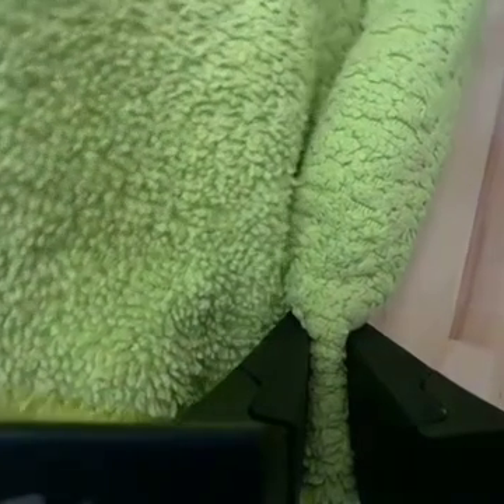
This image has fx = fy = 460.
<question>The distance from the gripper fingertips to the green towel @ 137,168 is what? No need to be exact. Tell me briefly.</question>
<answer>Close to 2 inches.</answer>
